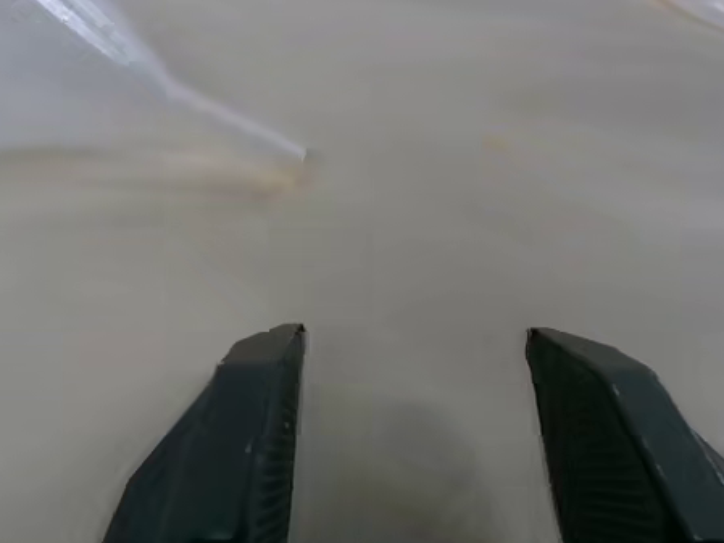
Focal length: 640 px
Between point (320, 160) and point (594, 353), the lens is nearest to point (594, 353).
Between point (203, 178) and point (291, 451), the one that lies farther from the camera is point (203, 178).
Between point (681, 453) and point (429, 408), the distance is 4.5 cm.
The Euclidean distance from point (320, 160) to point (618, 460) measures 10.7 cm.
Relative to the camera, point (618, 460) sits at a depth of 6.8 cm.
